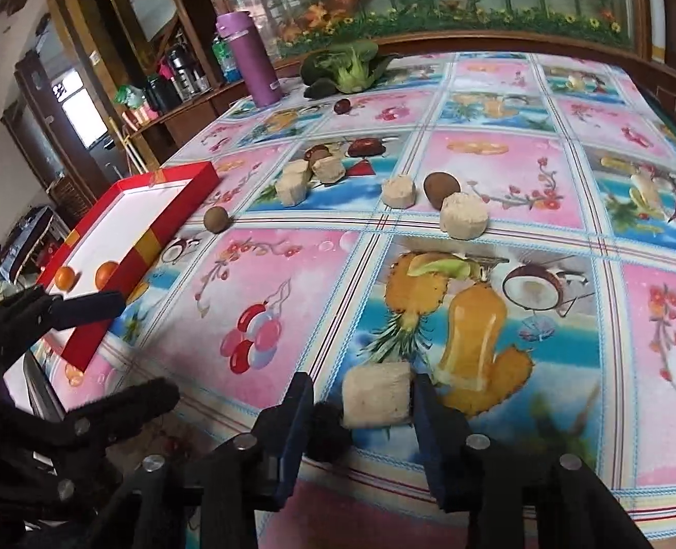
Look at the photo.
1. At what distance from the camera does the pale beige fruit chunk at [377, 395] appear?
about 11.1 cm
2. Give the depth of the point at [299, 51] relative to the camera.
about 120.4 cm
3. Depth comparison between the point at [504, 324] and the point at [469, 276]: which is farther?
the point at [469, 276]
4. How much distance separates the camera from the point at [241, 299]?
about 19.7 cm
